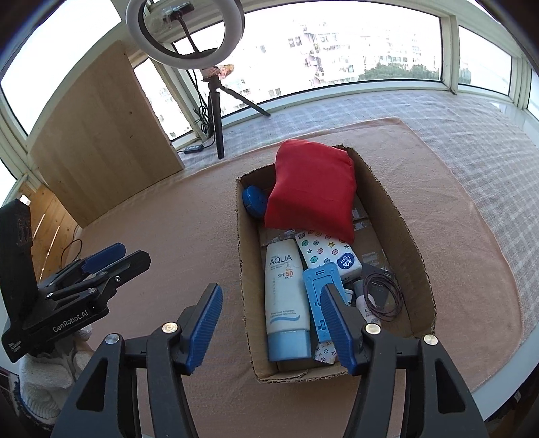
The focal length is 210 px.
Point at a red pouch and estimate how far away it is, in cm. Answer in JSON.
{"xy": [311, 191], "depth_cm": 21.6}
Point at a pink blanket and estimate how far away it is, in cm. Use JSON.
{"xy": [161, 236], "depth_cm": 36.9}
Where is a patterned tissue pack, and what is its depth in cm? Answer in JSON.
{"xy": [328, 254], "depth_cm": 21.7}
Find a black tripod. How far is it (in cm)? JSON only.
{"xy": [215, 111], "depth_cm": 39.1}
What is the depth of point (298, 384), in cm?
18.3
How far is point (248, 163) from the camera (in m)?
0.400
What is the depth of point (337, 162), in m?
0.232
